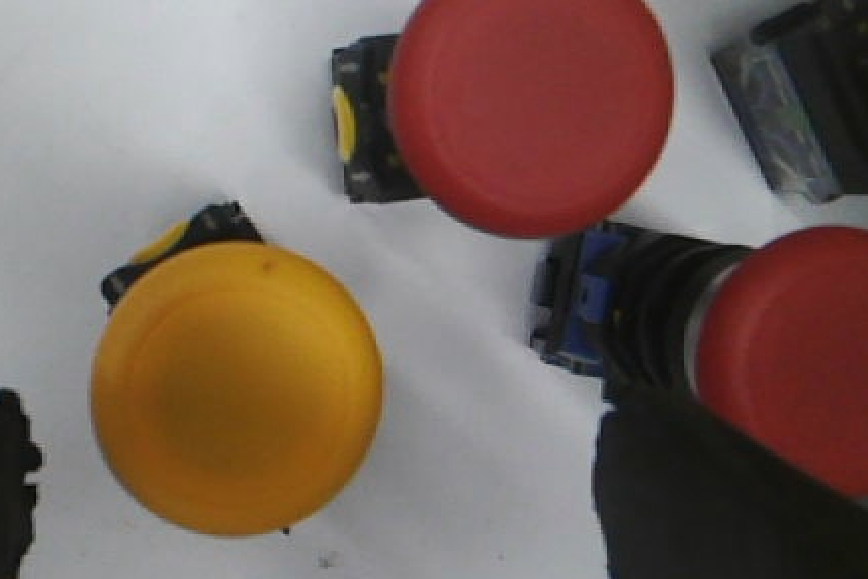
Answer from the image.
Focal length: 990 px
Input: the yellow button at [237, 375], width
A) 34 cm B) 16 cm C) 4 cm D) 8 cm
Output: C
